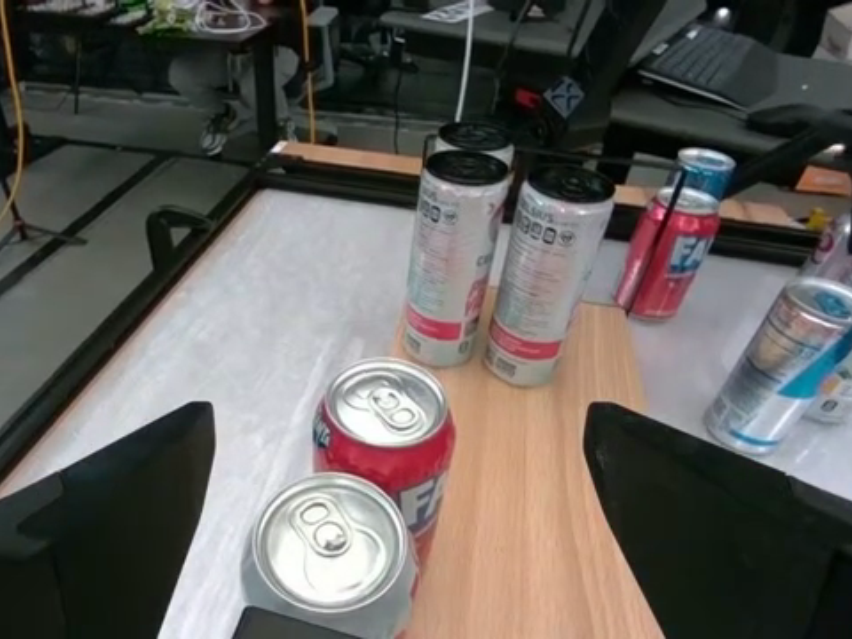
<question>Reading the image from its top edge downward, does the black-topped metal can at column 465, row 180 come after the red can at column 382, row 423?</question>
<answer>no</answer>
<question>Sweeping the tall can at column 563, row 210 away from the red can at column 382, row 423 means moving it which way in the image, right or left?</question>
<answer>right</answer>
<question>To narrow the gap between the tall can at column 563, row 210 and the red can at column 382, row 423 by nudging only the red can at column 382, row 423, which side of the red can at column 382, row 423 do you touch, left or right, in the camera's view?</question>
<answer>left</answer>
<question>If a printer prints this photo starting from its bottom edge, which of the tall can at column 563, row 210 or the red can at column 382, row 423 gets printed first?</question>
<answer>the red can</answer>
